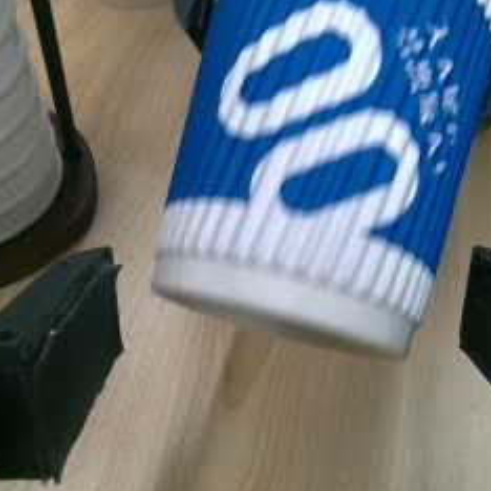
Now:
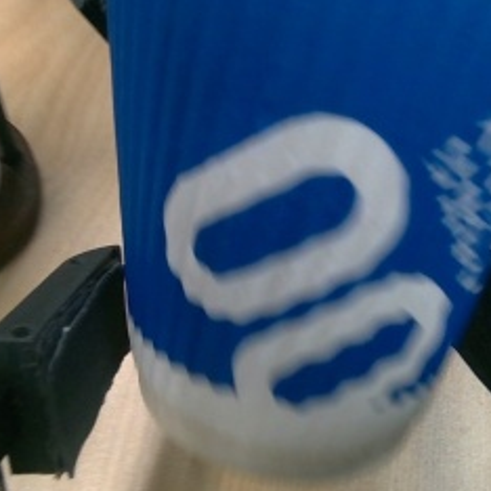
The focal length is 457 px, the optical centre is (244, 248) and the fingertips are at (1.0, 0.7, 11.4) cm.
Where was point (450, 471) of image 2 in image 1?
[461, 438]
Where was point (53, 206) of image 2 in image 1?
[107, 198]
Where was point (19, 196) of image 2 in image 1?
[80, 187]
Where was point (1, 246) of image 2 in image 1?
[66, 231]
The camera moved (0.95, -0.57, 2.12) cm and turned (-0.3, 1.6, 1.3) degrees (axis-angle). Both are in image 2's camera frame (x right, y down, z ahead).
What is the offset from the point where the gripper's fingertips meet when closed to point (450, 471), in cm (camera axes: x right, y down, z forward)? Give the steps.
Match in image 1: (461, 438)
Lens distortion: small
Without the rotation = (461, 438) rotated by (0.3, -1.6, -1.3) degrees = (449, 428)
Disparity in y = 428 - 471 = -43 px
Pixels from centre = 428 - 248 = 180 px
Depth = (focal length * move down - pixels from centre * move ahead) / disparity = (457 * (-0.57) - 180 * 2.12) / (-43) = (-260.49 - 381.6) / (-43) = -642.09 / (-43) = 14.9 cm
Right of the camera: about 6.8 cm
Down from the camera: about 7.4 cm
From the fingertips = (right, down, depth) - fingertips = (6.8, 7.4, 14.9) - (1.0, 0.7, 11.4) = (5.8, 6.7, 3.5) cm
Between the fingers? no
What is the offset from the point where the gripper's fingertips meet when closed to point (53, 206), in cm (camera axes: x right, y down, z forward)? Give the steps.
Match in image 1: (107, 198)
Lens distortion: small
Without the rotation = (107, 198) rotated by (0.3, -1.6, -1.3) degrees = (92, 198)
Disparity in x = 92 - 53 = 39 px
Pixels from centre = 92 - 244 = -152 px
Depth = (focal length * move right - pixels from centre * move ahead) / disparity = (457 * 0.95 - (-152) * 2.12) / 39 = (434.15 - (-322.24)) / 39 = 756.39 / 39 = 19.4 cm
Right of the camera = (x - centre x) * depth / focal length = (53 - 244) * 19.4 / 457 = -8.1 cm
Down from the camera = (y - centre y) * depth / focal length = (206 - 248) * 19.4 / 457 = -1.8 cm
From the fingertips = (right, down, depth) - fingertips = (-8.1, -1.8, 19.4) - (1.0, 0.7, 11.4) = (-9.1, -2.5, 8.0) cm
Between the fingers? no
